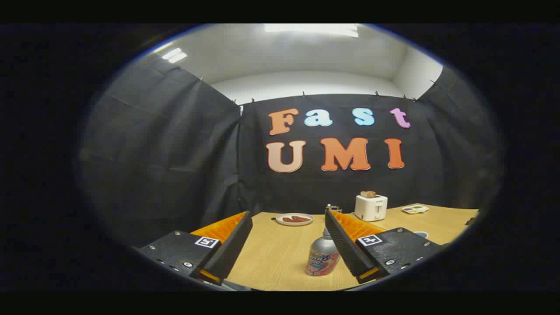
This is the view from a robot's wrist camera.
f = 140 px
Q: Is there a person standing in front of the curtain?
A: No, nobody is there.
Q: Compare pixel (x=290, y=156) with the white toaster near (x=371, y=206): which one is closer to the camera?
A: the white toaster near (x=371, y=206)
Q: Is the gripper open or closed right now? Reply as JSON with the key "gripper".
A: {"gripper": "open"}
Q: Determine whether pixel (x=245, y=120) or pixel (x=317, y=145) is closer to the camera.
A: pixel (x=317, y=145)
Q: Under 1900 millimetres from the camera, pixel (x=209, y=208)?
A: yes
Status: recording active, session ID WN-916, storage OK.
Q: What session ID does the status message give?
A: The session ID is WN-916.
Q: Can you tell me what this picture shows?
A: A fisheye view from a gripper with two orange-lined jaws over a wooden table holding a bottle, a plate and a white toaster, with colourful letters on a black curtain behind.
